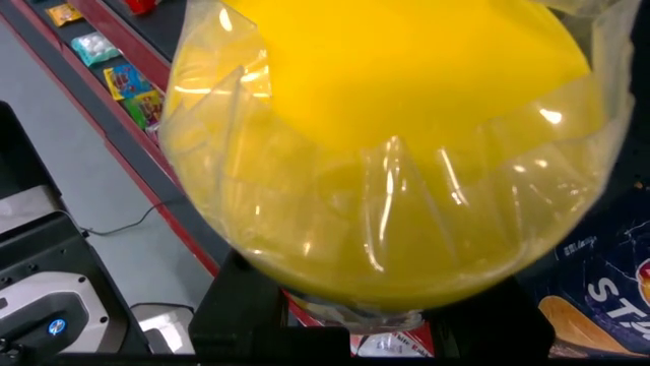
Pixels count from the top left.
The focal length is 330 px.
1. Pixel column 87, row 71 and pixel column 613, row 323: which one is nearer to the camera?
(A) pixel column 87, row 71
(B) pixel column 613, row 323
B
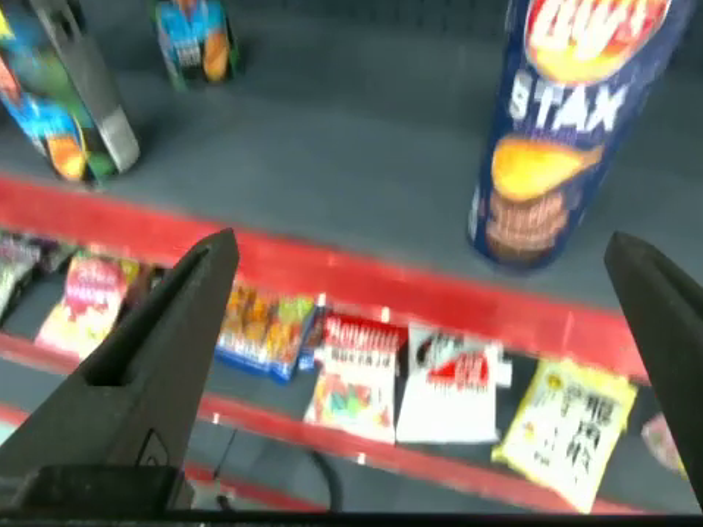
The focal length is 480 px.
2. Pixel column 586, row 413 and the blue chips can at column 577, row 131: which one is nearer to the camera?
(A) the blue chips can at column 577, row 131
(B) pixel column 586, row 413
A
